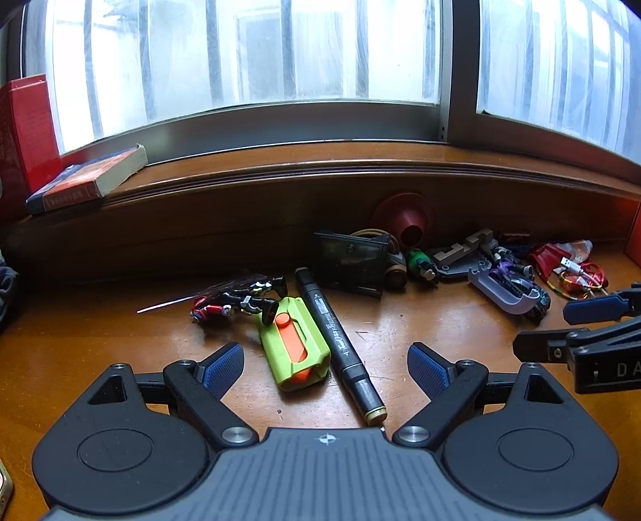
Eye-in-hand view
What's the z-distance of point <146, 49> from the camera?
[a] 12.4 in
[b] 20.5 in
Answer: [a] 12.4 in
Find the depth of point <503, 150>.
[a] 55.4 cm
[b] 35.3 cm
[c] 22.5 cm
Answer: [b] 35.3 cm
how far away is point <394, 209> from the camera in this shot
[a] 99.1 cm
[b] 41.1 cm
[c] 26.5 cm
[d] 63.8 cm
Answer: [c] 26.5 cm
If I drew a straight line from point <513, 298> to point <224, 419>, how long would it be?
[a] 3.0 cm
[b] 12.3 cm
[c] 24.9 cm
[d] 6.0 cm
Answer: [c] 24.9 cm
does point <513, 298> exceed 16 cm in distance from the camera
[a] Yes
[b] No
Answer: [a] Yes
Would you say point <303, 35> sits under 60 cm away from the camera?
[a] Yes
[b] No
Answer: [a] Yes
